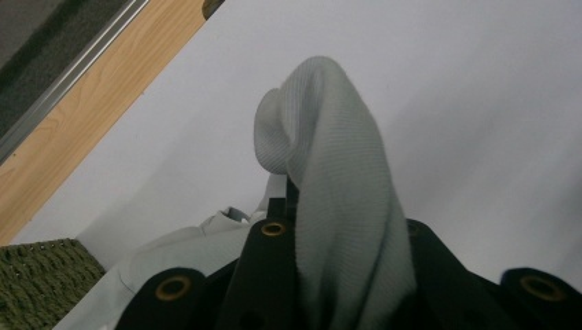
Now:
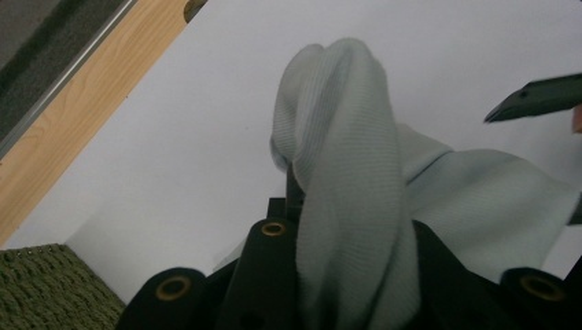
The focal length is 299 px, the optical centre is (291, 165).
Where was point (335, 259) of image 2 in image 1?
moved
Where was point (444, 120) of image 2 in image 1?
[468, 131]
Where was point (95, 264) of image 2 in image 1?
[105, 261]
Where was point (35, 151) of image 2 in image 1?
[48, 143]
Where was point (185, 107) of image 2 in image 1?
[202, 106]
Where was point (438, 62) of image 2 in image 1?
[465, 71]
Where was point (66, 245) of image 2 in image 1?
[77, 240]
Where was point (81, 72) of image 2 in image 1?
[97, 64]
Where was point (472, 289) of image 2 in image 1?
on the gripper
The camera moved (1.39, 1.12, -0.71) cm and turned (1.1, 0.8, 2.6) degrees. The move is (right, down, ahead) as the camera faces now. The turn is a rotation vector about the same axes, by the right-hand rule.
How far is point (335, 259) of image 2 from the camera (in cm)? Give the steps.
Same point in image 1: it moved, so can't triangulate
Depth by eye ≈ 7.0 cm
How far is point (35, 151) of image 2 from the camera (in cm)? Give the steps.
Same point in image 1: (48, 143)
Lens distortion: small
Without the rotation = (48, 143) rotated by (-1.1, -0.8, -2.6) degrees = (41, 160)
Disparity in y = 160 − 151 = 9 px, too small to triangulate
Depth by eye ≈ 38.3 cm
